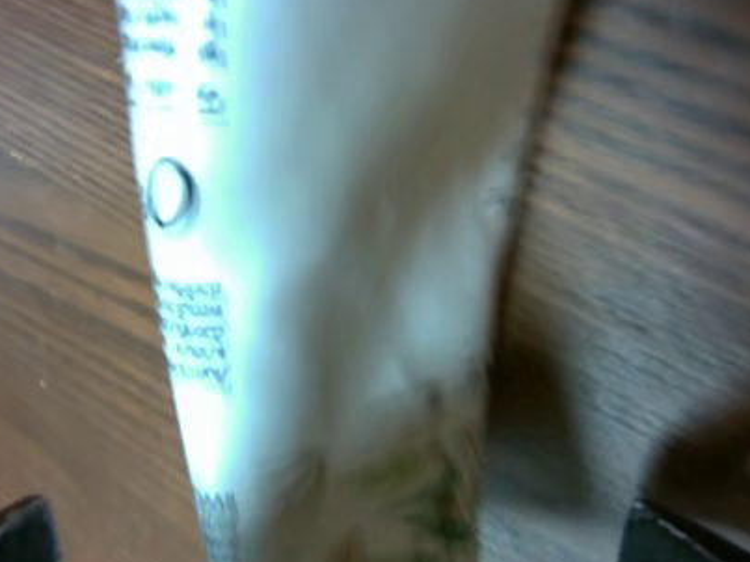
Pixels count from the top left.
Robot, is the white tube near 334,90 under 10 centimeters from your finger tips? yes
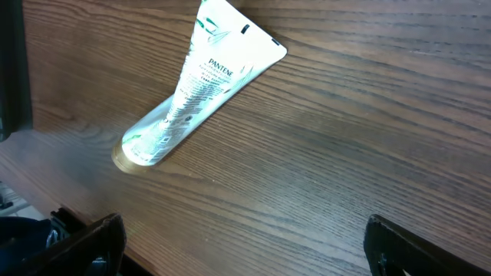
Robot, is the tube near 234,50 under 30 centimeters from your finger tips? yes
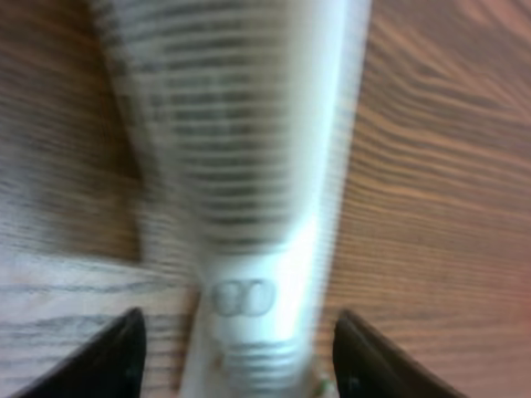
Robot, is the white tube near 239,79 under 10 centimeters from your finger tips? yes
